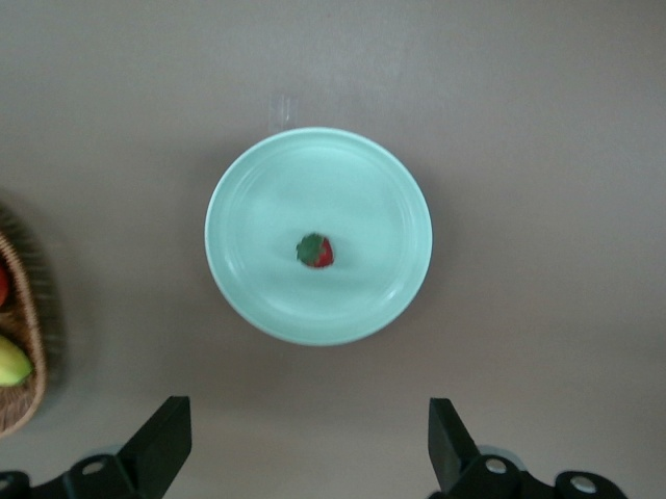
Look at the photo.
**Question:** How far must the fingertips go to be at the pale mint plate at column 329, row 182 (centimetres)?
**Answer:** 22.5 centimetres.

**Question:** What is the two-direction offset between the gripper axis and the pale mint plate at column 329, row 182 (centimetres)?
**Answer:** Right 0.4 centimetres, up 10.8 centimetres.

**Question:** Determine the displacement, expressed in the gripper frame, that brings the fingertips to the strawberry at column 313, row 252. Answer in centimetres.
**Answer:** Left 1.0 centimetres, up 4.7 centimetres, forward 19.0 centimetres.

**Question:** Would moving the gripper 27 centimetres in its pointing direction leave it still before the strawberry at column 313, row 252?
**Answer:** No.

